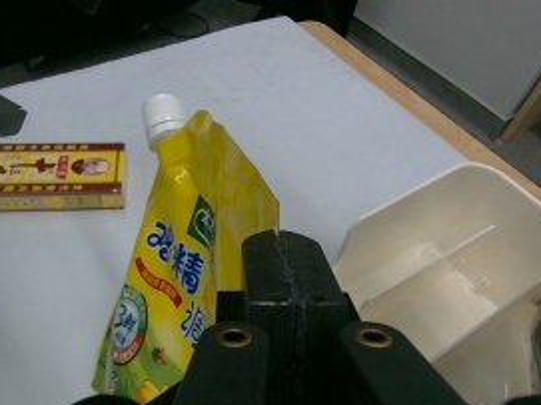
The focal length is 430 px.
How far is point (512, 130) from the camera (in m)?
1.369
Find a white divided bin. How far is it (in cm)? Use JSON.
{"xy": [452, 256], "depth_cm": 30.3}
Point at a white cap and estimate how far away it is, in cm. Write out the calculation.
Location: (164, 118)
Opposite edges: (147, 125), (183, 113)
Size in pixels = √((183 − 147)² + (125 − 113)²) = 38 px
Real size ≈ 1.7 cm
Depth = focal length × real size / size in pixels = 430 × 1.7 / 38 = 19.2 cm
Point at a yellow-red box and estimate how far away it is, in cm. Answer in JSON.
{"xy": [34, 176], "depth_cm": 35.8}
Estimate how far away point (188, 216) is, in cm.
19.0
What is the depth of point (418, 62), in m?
1.511
